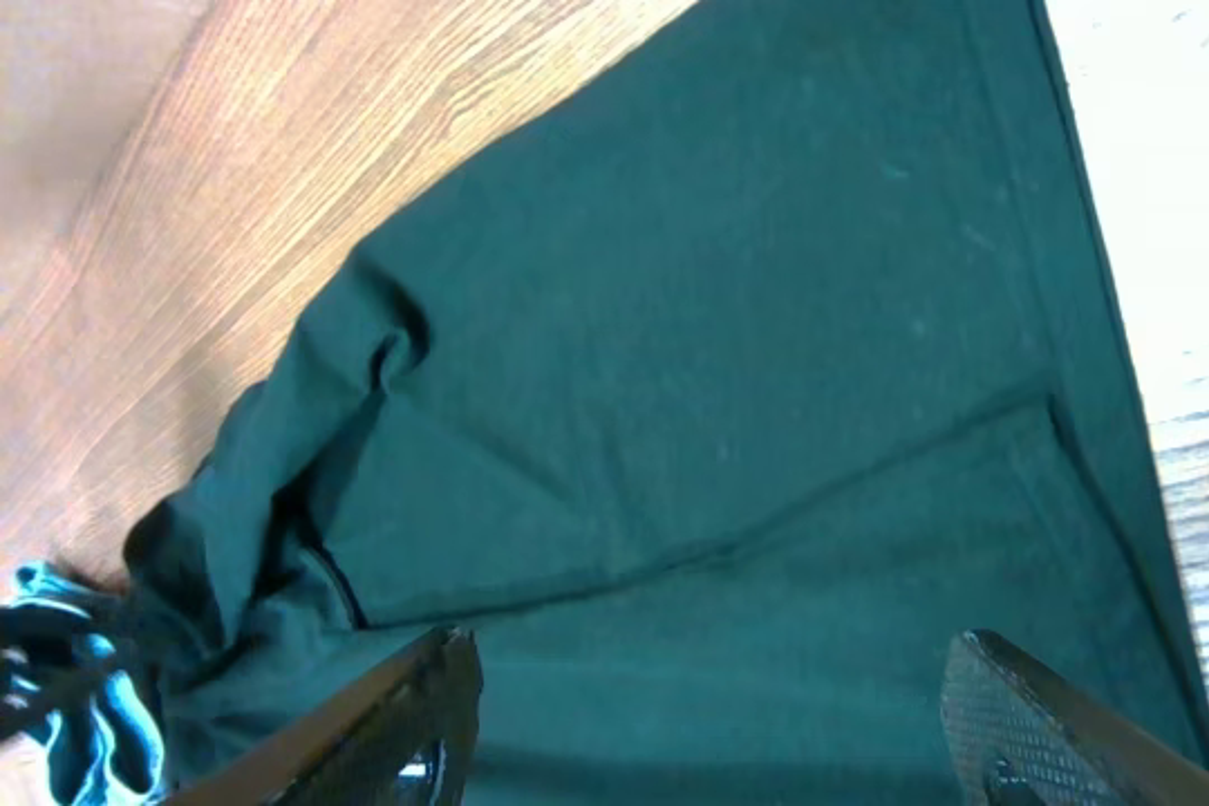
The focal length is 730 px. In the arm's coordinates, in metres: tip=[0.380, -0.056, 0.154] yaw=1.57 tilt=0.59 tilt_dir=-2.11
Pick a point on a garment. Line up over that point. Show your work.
Garment: pixel (688, 424)
Going straight down, the gripper lands at: (963, 449)
Gap right in the picture ~ -0.105 m
Gap up in the picture ~ -0.001 m
Picture right, in the arm's axes = (cos(yaw), sin(yaw)) = (cos(1.57), sin(1.57)) = (0.001, 1.000)
Picture up, in the arm's axes = (-sin(yaw), cos(yaw)) = (-1.000, 0.001)
Move = gap right * picture right + gap up * picture up = -0.105 * (0.001, 1.000) + (-0.001) * (-1.000, 0.001) = (0.001, -0.105) m
Target = tip + move = (0.380, -0.056) + (0.001, -0.105) = (0.381, -0.161) m
Length of the move = sqrt(0.001**2 + (-0.105)**2) = 0.105 m
Already lined up (within 0.02 m)? 0.105 >= 0.02, so no
